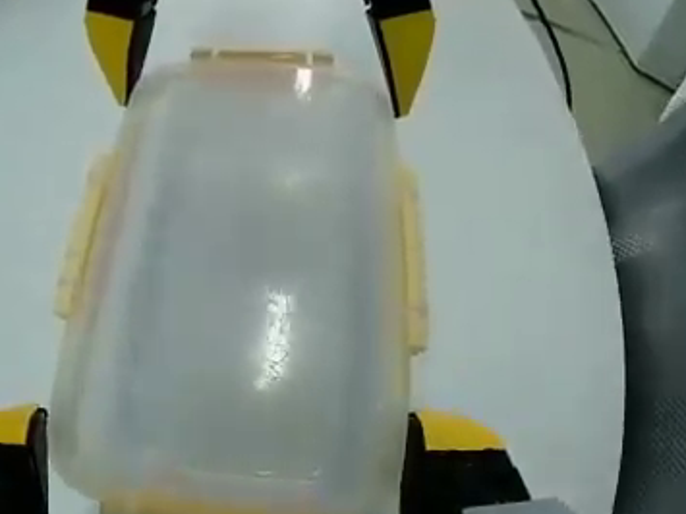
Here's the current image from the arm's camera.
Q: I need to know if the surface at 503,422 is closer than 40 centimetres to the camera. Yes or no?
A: Yes
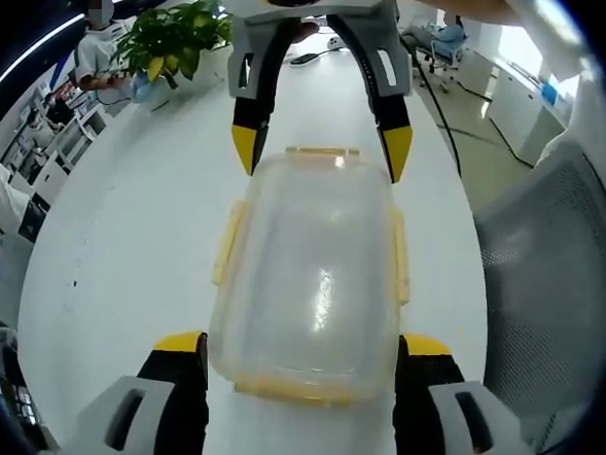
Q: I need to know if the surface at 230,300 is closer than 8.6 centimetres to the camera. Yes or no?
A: No
